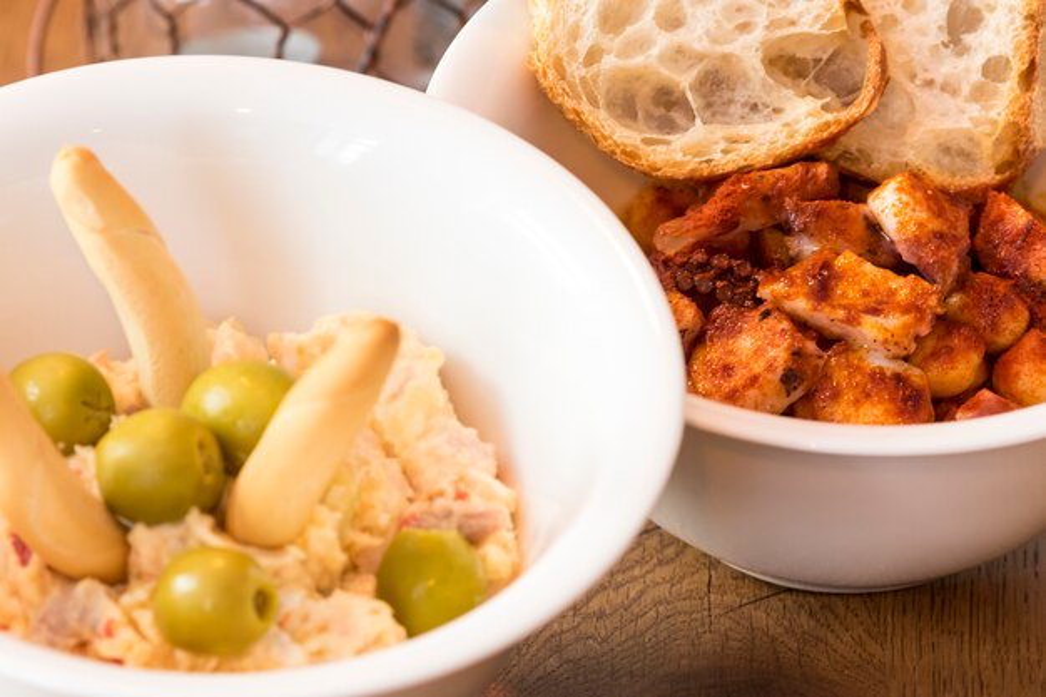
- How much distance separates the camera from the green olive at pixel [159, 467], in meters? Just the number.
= 0.384
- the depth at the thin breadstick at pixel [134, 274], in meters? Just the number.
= 0.403
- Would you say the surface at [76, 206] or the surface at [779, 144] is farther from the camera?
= surface at [779, 144]
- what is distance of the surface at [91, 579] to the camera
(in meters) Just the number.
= 0.386
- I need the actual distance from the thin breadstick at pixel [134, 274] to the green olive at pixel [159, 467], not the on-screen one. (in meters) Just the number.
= 0.039
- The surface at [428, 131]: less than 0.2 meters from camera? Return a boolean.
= false
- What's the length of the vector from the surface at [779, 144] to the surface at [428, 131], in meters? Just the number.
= 0.110
